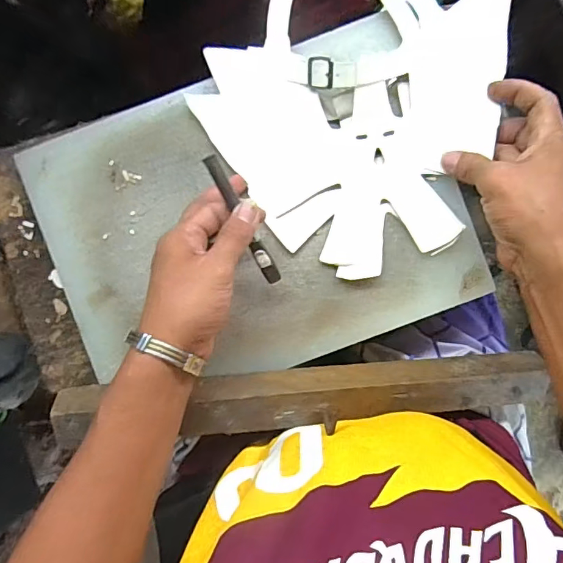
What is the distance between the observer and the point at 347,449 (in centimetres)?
35.2

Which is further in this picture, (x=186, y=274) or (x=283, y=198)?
(x=283, y=198)

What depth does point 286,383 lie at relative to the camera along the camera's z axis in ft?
1.358

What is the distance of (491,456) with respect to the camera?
0.364 meters

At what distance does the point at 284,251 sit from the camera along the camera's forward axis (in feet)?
1.444

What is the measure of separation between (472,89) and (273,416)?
0.338m

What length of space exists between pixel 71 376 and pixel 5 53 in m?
0.564

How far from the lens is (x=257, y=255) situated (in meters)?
0.405

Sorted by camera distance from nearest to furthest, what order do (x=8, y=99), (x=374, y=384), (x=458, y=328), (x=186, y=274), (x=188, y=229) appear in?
(x=186, y=274) < (x=188, y=229) < (x=374, y=384) < (x=458, y=328) < (x=8, y=99)

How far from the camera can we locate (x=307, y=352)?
0.436m

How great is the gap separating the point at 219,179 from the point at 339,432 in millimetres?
230

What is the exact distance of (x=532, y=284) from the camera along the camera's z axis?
36.3 cm

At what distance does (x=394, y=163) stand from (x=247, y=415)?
0.861 ft

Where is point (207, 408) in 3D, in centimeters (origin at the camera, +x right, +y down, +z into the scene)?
(-6.3, 10.9, 39.6)

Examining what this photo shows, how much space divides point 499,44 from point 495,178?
140mm

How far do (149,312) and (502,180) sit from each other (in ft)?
0.928

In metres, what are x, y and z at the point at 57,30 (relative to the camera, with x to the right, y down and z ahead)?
(-0.320, -0.358, 0.724)

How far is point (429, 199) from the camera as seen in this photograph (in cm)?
42.5

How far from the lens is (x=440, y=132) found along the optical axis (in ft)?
1.401

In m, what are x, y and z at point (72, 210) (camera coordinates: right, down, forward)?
(-0.197, -0.066, 0.461)

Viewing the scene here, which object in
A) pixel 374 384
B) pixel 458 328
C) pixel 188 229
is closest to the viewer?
pixel 188 229

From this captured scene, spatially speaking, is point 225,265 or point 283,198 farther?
point 283,198

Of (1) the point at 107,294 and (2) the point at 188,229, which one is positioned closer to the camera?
(2) the point at 188,229
